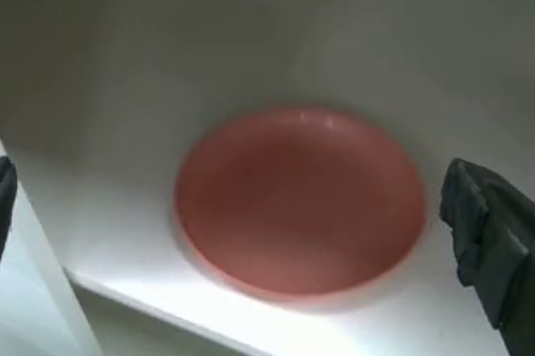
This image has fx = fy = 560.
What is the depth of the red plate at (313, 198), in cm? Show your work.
Actual size ~ 15.6 cm
Edge pixels: (180, 223), (419, 180)
Size in the image = sqrt((419 - 180)**2 + (223 - 180)**2) = 243 px
Distance = focal length * actual size / size in the image = 560 * 15.6 / 243 = 36.0 cm
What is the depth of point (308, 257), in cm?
34.3
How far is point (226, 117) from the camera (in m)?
0.422
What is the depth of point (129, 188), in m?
0.398
